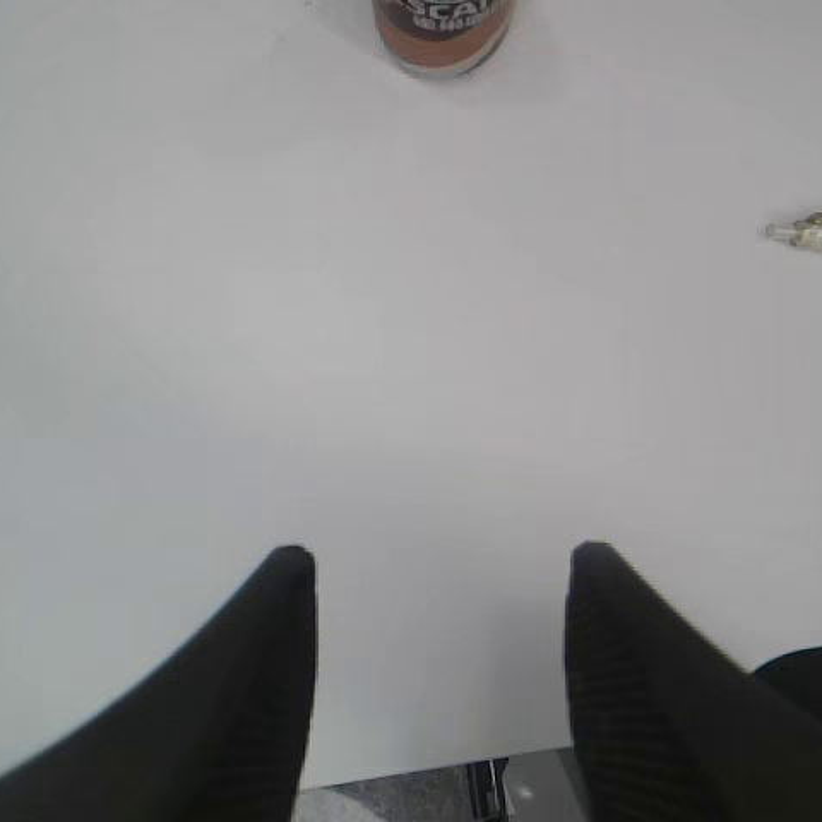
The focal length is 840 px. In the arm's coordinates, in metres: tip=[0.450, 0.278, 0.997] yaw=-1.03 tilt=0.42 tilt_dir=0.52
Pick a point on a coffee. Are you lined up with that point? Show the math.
Coffee: at (439, 38)
Spot straight below the gripper: (431, 489)
Offset right in the image ≈ 0.001 m
Offset up in the image ≈ 0.175 m
Image right, in the arm's axes = (cos(yaw), sin(yaw)) = (cos(-1.03), sin(-1.03)) = (0.515, -0.857)
Image up, in the arm's axes = (-sin(yaw), cos(yaw)) = (0.857, 0.515)
Move = offset right × image right + offset up × image up = 0.001 × (0.515, -0.857) + 0.175 × (0.857, 0.515) = (0.150, 0.089) m
Goal = tip + move = (0.450, 0.278) + (0.150, 0.089) = (0.600, 0.367) m
Distance to move = √(0.150² + 0.089²) = 0.174 m
Lined up (within 0.02 m)? 0.174 ≥ 0.02, so no
